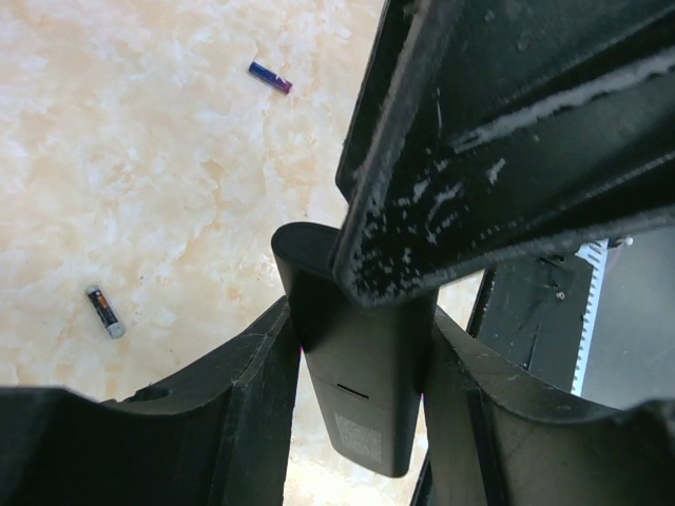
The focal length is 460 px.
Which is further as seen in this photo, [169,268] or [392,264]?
[169,268]

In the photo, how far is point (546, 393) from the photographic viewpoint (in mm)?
75

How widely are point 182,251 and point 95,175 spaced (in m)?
0.09

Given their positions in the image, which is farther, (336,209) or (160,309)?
(336,209)

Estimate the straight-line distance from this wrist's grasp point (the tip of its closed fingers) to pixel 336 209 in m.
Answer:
0.29

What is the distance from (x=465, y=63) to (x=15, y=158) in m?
0.41

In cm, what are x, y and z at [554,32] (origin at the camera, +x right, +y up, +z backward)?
(2.9, 3.0, -6.0)

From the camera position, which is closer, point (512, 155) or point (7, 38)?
point (512, 155)

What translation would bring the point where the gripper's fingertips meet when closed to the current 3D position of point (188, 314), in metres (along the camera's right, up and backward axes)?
(-0.125, -0.030, -0.217)

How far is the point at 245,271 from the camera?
1.278 ft

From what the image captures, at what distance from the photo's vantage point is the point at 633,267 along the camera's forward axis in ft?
1.70

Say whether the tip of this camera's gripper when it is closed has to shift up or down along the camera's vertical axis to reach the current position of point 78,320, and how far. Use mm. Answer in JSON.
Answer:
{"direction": "down", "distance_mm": 31}

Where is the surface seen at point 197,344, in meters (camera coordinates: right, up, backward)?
(-0.109, -0.072, -0.362)

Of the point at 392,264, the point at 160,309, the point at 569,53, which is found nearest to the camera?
the point at 569,53

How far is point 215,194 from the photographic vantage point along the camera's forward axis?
40.1 centimetres

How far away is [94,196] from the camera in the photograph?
14.63 inches

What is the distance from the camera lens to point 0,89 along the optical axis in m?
0.38

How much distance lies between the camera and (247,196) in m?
0.41

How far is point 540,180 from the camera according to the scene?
7.0cm

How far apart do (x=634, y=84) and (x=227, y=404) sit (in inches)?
2.95

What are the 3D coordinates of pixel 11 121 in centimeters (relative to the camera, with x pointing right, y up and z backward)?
(-25.9, 10.4, -37.0)

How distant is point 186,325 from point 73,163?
0.524ft

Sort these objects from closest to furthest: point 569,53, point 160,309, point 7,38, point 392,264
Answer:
1. point 569,53
2. point 392,264
3. point 160,309
4. point 7,38

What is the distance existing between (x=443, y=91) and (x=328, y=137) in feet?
1.30

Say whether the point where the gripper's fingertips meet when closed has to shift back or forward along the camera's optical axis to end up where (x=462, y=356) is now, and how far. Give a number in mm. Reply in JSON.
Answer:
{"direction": "back", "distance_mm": 50}

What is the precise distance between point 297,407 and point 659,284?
1.941ft

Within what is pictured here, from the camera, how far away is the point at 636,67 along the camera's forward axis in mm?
58
